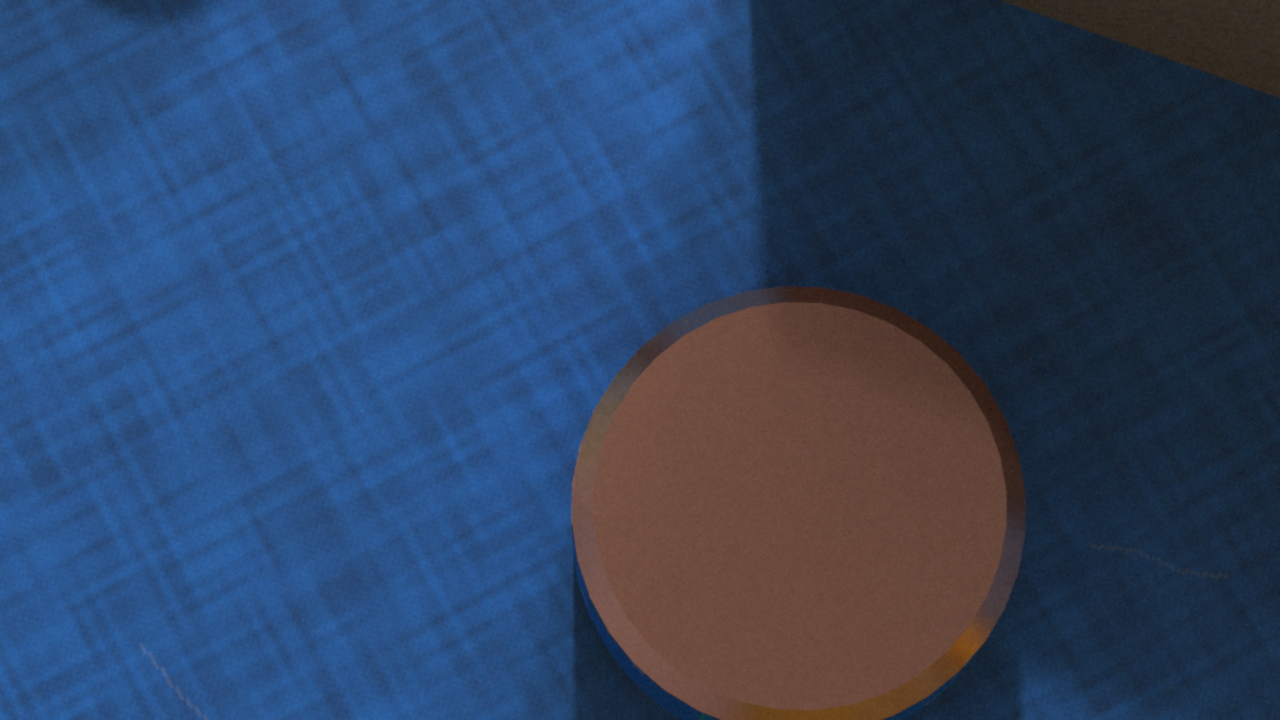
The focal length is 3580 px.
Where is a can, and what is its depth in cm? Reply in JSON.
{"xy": [796, 511], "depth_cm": 66.3}
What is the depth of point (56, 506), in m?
0.698
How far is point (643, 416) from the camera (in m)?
0.667
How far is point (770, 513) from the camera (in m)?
0.663
